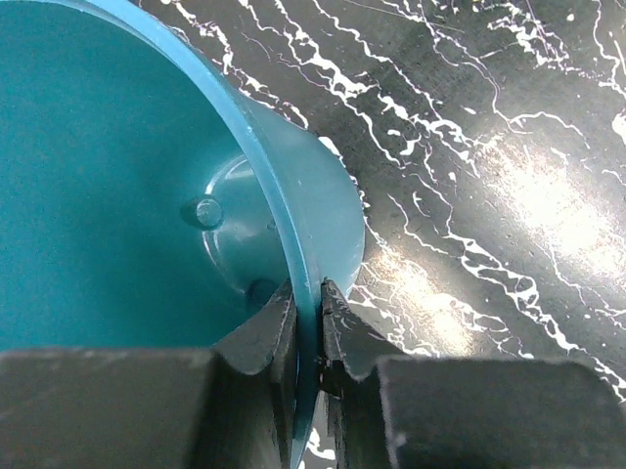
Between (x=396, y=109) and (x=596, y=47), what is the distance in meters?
0.166

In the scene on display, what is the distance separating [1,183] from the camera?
168 mm

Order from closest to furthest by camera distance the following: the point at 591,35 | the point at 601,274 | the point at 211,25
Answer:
the point at 591,35 < the point at 601,274 < the point at 211,25

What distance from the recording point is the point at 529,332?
35.8cm

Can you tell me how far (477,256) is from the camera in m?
0.360

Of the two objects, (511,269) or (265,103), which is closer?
(511,269)

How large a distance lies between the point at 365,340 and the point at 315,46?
0.354m

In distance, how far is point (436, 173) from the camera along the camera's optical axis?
35.8cm

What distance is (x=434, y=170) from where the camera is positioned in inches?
14.10

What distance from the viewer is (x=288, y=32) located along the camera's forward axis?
1.227 feet

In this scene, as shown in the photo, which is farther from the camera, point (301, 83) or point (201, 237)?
point (301, 83)

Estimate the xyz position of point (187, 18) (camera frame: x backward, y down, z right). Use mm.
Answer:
(-399, -233, -134)

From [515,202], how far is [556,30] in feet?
0.478

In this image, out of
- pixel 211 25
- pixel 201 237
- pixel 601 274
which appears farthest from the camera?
pixel 211 25

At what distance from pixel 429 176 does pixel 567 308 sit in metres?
0.175

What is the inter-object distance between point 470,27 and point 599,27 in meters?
0.098

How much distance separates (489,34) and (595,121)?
11.6 centimetres

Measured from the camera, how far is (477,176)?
34.9 centimetres

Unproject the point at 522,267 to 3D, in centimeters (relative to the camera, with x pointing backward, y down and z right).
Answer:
(-35.1, 2.7, 19.3)

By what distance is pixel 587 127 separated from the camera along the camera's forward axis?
1.052 ft

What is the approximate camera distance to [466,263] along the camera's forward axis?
364mm

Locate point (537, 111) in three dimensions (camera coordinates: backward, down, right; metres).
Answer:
(-0.329, -0.110, 0.194)
